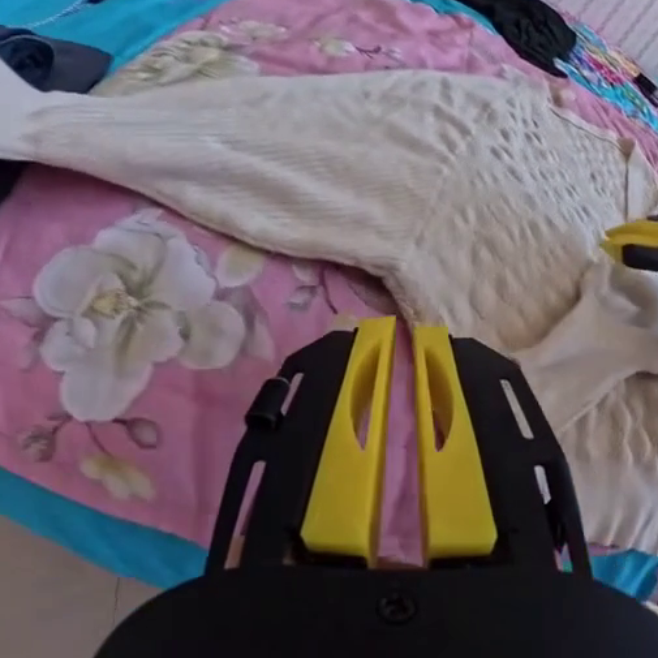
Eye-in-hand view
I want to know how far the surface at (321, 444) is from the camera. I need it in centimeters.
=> Depth: 8.0 centimeters.
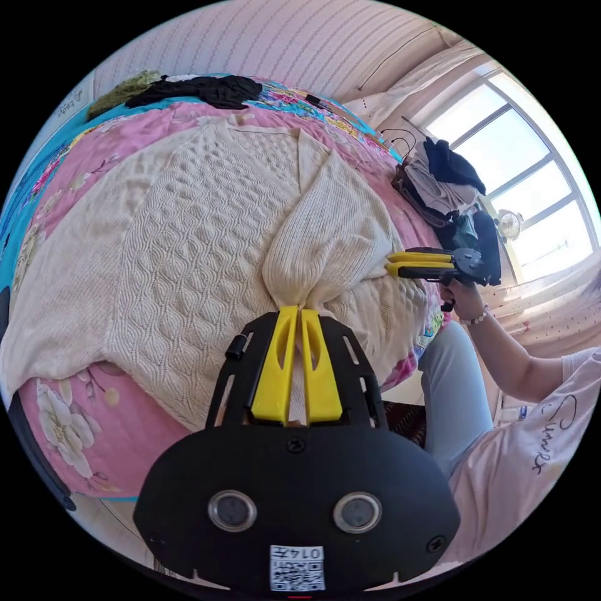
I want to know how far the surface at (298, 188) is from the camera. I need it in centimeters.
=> Depth: 32.6 centimeters.
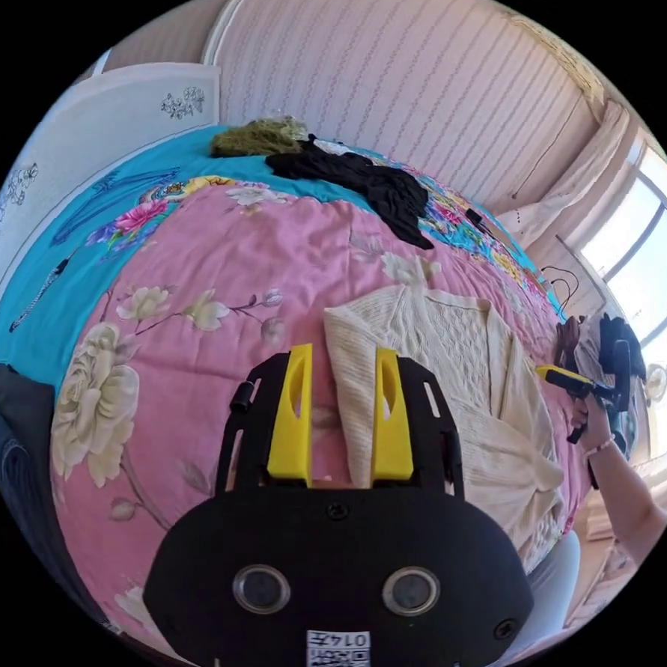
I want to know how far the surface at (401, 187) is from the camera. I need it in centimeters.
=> Depth: 72.1 centimeters.
